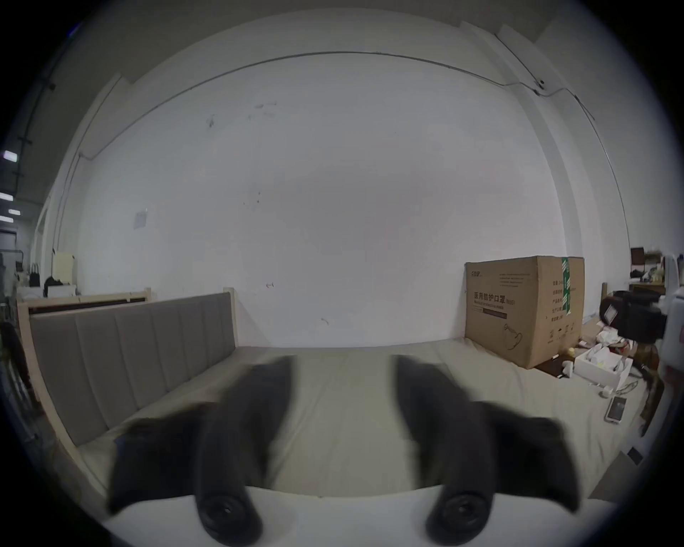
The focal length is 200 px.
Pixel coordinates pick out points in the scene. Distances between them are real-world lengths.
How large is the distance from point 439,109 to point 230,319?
7.274ft

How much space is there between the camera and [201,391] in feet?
1.880

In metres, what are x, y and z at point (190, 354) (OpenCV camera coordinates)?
(-0.674, 0.355, 0.692)

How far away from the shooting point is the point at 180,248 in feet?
3.918

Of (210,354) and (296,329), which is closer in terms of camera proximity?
(210,354)

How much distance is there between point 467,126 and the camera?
1173mm

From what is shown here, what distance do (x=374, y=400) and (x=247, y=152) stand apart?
1663 millimetres

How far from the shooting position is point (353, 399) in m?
0.617

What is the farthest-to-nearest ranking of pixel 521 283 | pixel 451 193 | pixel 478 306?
pixel 451 193, pixel 478 306, pixel 521 283

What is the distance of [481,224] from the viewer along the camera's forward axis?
1176 millimetres

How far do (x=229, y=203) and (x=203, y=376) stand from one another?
3.552 ft

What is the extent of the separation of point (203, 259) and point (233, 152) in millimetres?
827

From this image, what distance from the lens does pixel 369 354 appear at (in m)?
1.039

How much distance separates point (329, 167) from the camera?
1199 millimetres

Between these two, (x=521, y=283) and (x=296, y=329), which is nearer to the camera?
(x=521, y=283)

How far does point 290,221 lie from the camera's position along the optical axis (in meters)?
1.197

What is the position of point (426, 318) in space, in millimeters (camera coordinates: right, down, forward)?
(532, 276, 1184)

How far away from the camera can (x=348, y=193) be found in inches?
47.08

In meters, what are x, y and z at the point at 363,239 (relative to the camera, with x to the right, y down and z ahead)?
(0.125, -0.211, 1.193)

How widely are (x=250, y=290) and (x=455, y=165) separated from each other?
5.409 ft

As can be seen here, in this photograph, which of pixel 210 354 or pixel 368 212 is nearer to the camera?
pixel 210 354

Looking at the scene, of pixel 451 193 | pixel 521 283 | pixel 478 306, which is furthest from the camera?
pixel 451 193

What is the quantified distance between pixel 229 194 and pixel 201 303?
0.793 metres
